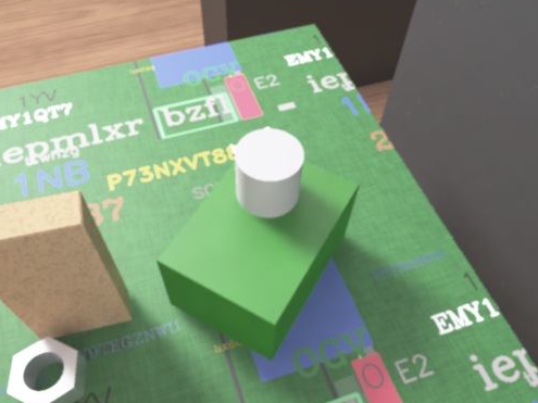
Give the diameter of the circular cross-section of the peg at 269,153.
0.03 m
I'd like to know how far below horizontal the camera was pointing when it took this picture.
54 deg
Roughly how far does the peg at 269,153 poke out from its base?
0.03 m
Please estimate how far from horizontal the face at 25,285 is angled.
90 deg
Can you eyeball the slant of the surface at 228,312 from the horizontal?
90 deg
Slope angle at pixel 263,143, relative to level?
0 deg
